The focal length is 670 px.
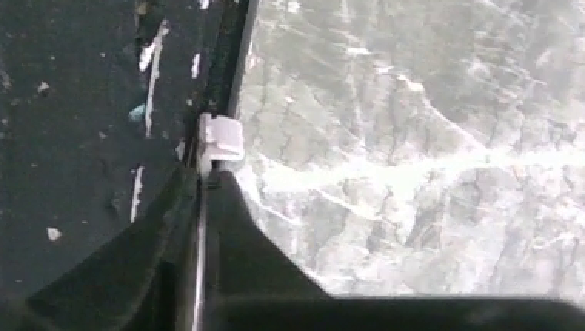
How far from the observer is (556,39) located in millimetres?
152

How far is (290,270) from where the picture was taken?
9.0cm

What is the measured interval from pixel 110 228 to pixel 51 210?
15 mm

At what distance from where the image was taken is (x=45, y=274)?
173 millimetres

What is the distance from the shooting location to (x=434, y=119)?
6.33 inches

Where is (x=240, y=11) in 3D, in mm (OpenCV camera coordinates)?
(-11, -33, 140)

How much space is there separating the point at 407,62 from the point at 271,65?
0.030 meters

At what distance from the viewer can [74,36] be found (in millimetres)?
138

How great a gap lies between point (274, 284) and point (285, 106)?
0.252 ft

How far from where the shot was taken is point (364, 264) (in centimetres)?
18.3

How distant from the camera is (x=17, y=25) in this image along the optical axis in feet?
0.443

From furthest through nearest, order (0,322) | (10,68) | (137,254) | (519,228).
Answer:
1. (519,228)
2. (10,68)
3. (137,254)
4. (0,322)

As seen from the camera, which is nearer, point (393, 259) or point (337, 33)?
point (337, 33)

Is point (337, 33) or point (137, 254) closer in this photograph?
point (137, 254)

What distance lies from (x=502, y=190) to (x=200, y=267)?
10.6 centimetres

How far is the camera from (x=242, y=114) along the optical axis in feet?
0.507

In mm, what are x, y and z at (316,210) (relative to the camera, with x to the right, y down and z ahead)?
(6, 11, 172)

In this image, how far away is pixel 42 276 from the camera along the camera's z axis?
17.3 cm

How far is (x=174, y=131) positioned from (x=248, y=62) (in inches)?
0.95

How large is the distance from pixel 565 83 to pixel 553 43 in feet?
0.037

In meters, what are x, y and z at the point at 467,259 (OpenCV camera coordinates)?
(0.046, 0.024, 0.186)

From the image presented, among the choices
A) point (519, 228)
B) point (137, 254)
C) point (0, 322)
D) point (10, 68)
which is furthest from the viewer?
point (519, 228)
